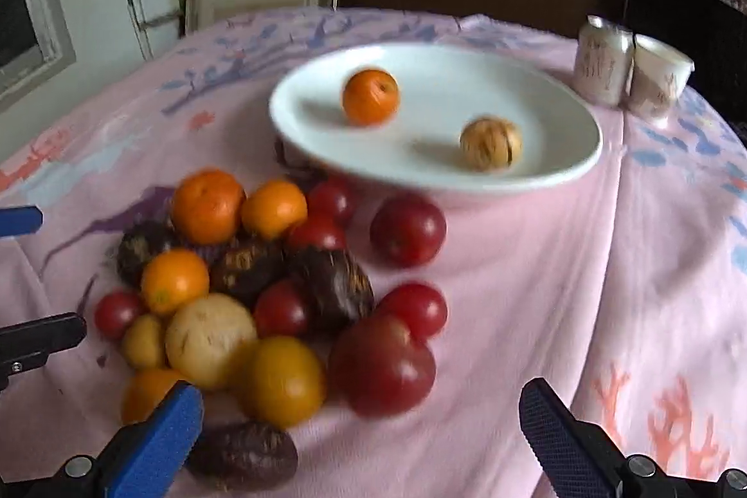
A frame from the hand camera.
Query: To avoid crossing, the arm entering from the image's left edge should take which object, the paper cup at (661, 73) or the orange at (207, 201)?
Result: the orange
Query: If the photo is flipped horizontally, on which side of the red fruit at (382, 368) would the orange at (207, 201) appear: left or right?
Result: right
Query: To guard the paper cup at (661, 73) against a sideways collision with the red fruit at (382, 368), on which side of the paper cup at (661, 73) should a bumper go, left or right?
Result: left
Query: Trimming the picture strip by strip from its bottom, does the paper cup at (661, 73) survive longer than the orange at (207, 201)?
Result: yes
